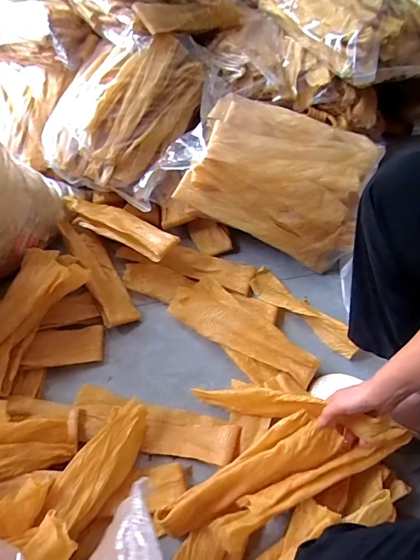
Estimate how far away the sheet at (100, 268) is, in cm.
86.8
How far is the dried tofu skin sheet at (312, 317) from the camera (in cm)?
83.2
